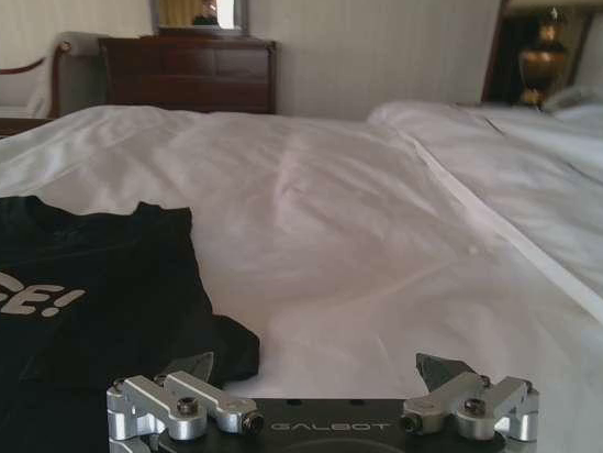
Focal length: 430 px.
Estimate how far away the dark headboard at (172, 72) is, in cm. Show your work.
Actual span ≈ 111.2 cm
Opposite edges: (107, 71), (275, 75)
Apparent span = √((275 - 107)² + (75 - 71)²) = 168 px
Distance = focal length · actual span / apparent span = 430 · 111.2 / 168 = 284.6 cm
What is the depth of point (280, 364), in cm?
33.2
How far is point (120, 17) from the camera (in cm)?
308.9
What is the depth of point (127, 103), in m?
2.903
